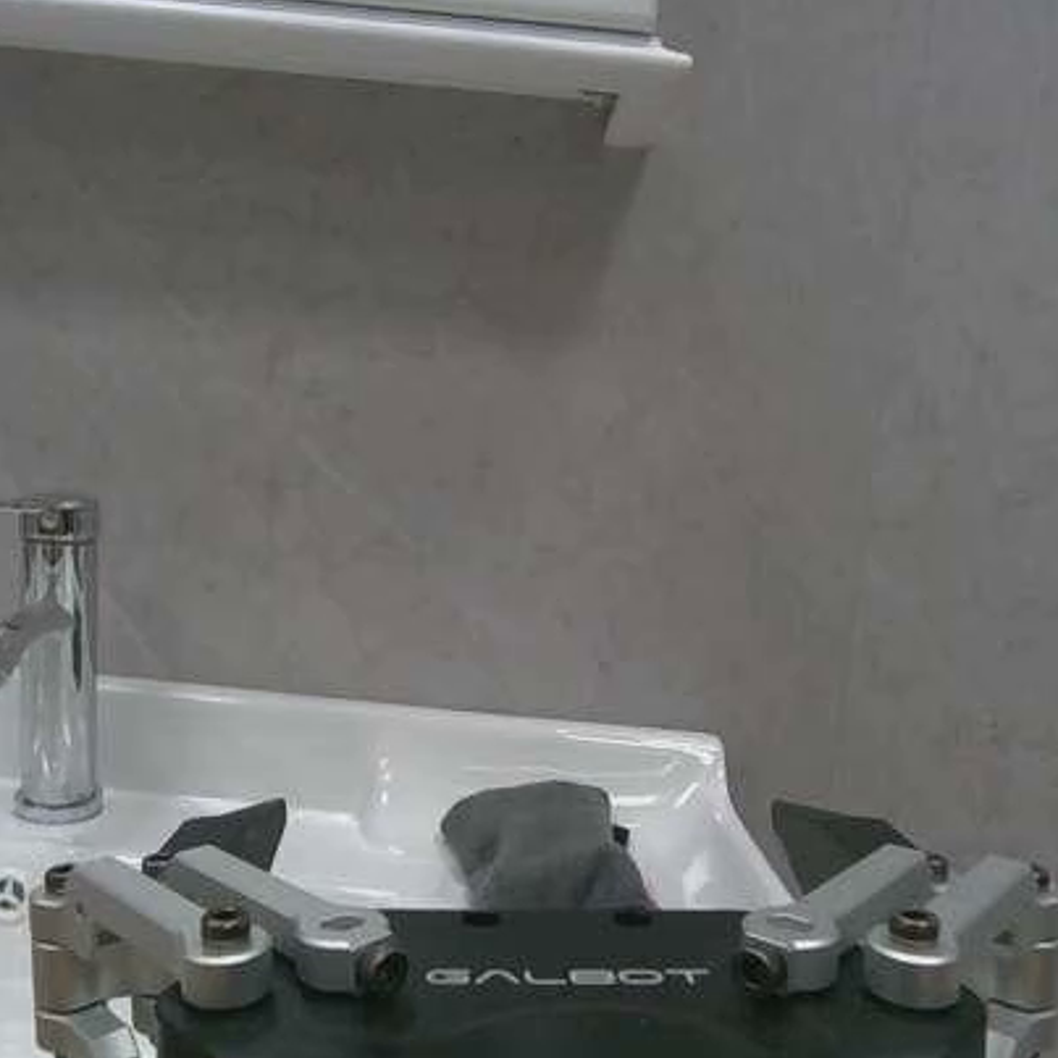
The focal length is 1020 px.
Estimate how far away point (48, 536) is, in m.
0.55
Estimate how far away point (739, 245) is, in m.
0.62
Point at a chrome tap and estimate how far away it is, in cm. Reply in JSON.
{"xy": [53, 655], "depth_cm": 56.6}
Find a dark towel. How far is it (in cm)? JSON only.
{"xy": [542, 851], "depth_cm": 50.2}
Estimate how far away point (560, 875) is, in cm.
48.2
